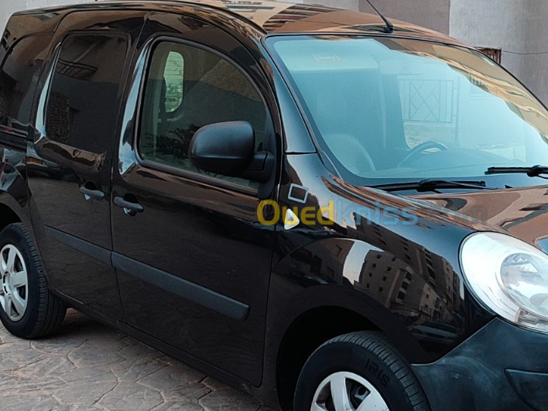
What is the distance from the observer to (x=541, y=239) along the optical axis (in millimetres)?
2784

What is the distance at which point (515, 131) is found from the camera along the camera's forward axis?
151 inches

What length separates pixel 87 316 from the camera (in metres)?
5.15

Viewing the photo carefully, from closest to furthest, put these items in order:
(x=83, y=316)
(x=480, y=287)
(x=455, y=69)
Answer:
1. (x=480, y=287)
2. (x=455, y=69)
3. (x=83, y=316)

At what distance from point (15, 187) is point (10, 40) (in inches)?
40.2

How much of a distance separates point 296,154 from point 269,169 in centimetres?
13

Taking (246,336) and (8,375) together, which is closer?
(246,336)

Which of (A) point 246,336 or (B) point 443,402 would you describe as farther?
(A) point 246,336

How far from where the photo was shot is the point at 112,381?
4571 millimetres

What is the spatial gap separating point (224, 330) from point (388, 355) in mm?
950

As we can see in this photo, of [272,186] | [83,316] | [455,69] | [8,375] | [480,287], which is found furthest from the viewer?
[83,316]

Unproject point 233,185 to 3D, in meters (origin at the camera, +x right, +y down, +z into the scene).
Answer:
(-0.16, -0.08, 3.51)

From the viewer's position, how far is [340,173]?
3192 mm

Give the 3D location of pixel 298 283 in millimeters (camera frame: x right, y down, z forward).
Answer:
(96, 298, 3171)

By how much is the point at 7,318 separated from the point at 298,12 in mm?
2765

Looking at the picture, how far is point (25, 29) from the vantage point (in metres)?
5.33

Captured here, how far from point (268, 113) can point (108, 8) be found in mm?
1558

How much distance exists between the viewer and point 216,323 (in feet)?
11.9

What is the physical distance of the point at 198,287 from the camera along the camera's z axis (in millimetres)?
3706

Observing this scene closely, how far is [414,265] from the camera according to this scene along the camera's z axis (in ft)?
9.16

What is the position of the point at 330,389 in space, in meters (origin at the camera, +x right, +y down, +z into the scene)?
(0.21, 0.69, 3.12)

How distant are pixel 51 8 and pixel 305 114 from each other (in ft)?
8.19

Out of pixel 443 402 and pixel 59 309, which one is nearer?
pixel 443 402
